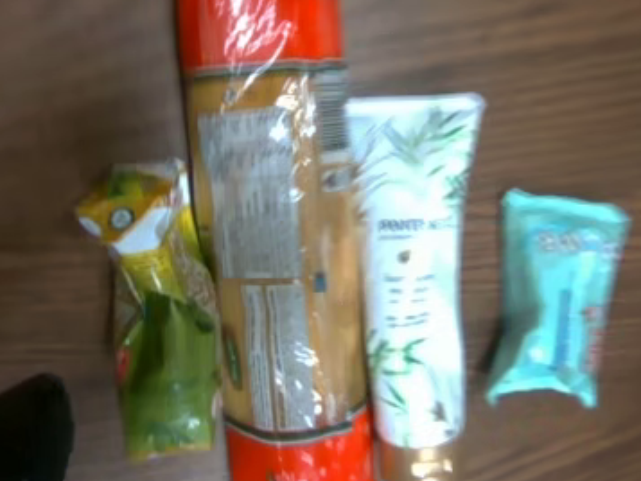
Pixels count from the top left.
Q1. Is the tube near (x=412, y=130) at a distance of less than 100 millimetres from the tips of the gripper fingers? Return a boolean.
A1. false

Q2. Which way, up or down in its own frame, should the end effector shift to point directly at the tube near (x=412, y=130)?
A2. down

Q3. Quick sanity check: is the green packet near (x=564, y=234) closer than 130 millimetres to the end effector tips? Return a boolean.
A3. false

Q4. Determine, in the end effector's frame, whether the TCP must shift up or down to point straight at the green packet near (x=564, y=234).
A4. down

